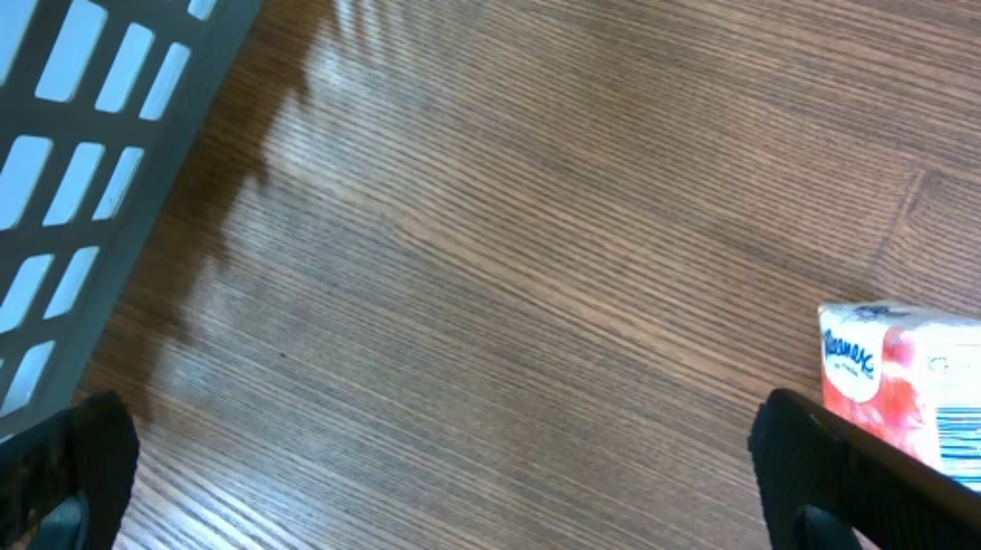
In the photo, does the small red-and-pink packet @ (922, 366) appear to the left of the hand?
No
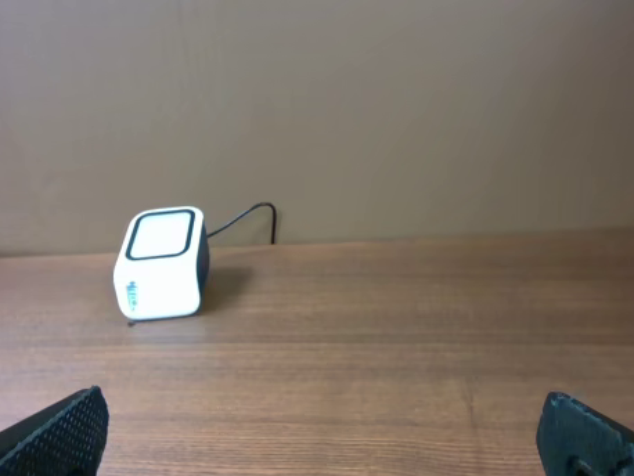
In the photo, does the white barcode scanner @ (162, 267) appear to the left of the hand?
Yes
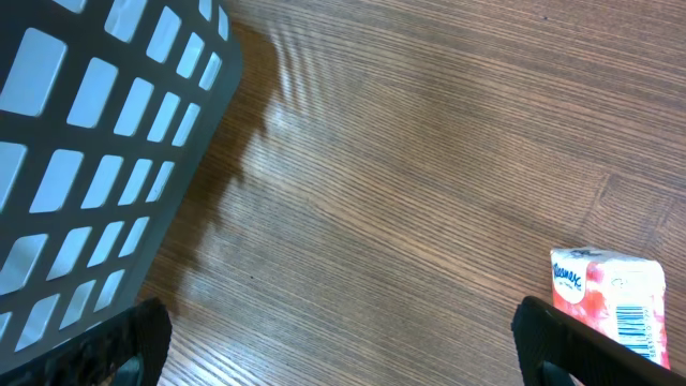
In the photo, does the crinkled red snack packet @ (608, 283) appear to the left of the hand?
No
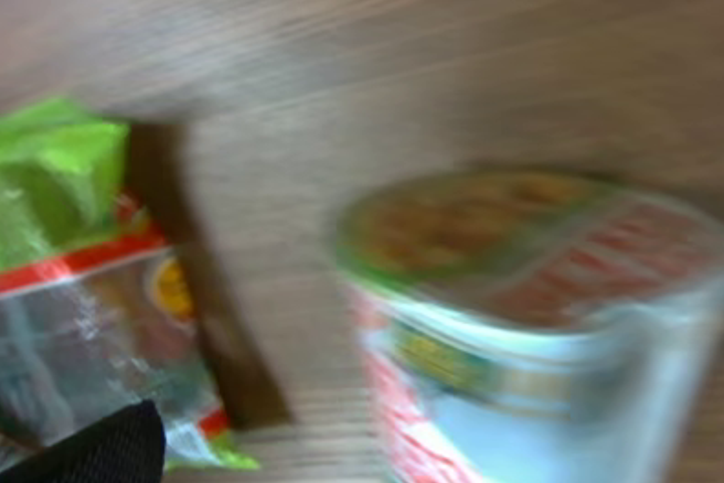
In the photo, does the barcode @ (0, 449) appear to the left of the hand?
Yes
